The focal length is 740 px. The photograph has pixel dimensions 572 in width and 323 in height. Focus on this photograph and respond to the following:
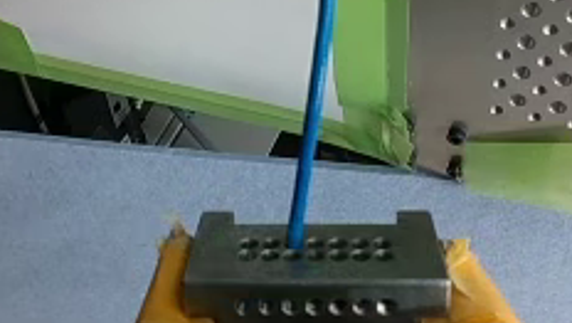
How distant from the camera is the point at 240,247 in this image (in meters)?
0.124

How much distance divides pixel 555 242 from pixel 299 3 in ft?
0.758

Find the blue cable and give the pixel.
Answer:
(324, 30)

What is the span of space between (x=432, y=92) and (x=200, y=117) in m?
0.741

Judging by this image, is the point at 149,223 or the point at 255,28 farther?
the point at 149,223

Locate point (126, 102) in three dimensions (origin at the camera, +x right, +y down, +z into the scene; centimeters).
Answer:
(-21.6, -8.0, 101.1)

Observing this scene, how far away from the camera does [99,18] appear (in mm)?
485

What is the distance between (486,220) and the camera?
47.8 cm

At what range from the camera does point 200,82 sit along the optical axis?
490 mm

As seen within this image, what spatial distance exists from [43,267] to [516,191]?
1.282 feet

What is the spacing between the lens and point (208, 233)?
12.9cm

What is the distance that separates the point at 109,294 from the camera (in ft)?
2.053

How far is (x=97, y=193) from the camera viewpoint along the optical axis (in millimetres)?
534

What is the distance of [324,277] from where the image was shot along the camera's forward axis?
116mm

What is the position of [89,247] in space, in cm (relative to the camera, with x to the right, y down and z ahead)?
(-15.3, 6.7, 58.3)

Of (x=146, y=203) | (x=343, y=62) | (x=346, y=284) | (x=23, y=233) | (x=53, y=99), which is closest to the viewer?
(x=346, y=284)

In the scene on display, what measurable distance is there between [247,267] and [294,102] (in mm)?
353

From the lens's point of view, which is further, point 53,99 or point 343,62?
point 53,99
